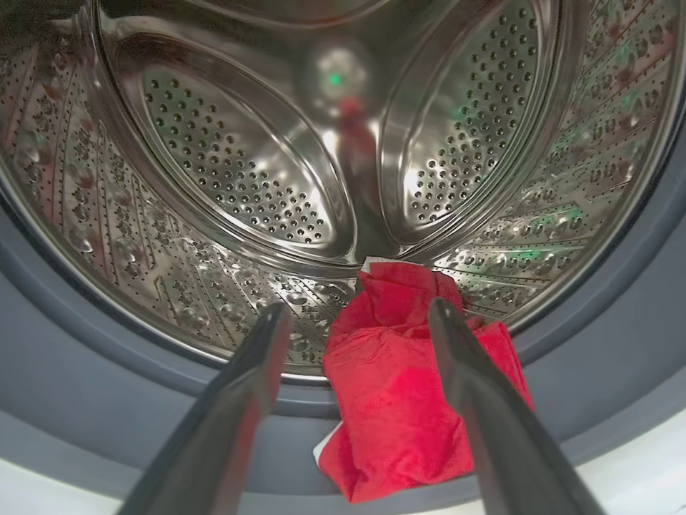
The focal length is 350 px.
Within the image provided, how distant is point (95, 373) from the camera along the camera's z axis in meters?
0.206

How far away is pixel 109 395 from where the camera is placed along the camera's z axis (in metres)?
0.200

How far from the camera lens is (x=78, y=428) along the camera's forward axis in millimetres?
176

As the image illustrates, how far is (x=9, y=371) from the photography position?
6.80 inches

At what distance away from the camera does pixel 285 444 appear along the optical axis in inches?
7.50

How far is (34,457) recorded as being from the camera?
158 mm

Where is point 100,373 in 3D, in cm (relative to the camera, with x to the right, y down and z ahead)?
(-14.0, 6.7, 20.7)

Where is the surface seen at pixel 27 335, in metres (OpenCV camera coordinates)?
(-0.168, 0.042, 0.192)

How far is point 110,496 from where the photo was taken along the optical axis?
167mm

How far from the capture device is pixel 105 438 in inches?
7.06

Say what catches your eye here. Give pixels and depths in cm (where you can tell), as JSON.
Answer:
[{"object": "shiny steel drum", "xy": [236, 165]}, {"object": "crumpled garment", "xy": [399, 415]}, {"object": "dark grey rubber gasket", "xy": [21, 342], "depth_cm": 18.7}]
